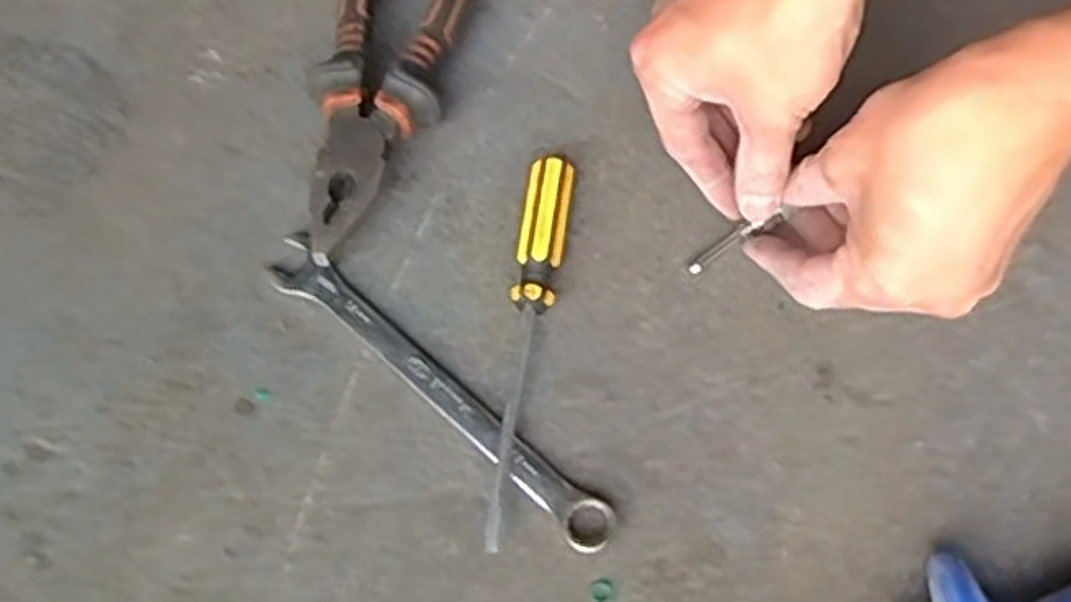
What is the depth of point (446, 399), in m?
0.395
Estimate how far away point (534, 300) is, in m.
0.391
